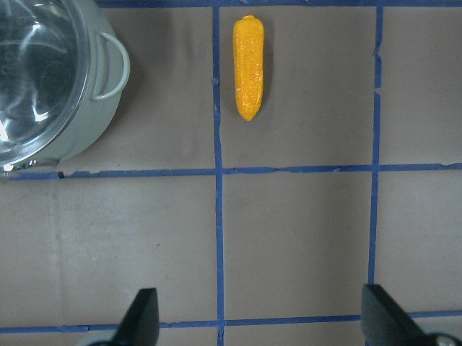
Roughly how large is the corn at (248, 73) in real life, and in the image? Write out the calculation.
Actual span ≈ 13.9 cm
Opposite edges: (248, 15), (248, 120)
Apparent span = 120 − 15 = 105 px
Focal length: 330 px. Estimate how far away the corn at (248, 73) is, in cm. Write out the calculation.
Depth = focal length × actual span / apparent span = 330 × 13.9 / 105 = 43.7 cm
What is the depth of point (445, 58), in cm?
48.9
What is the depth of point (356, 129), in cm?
49.6
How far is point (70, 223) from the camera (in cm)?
49.5
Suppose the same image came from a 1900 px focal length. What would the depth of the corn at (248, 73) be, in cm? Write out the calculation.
Depth = focal length × actual span / apparent span = 1900 × 13.9 / 105 = 251.5 cm
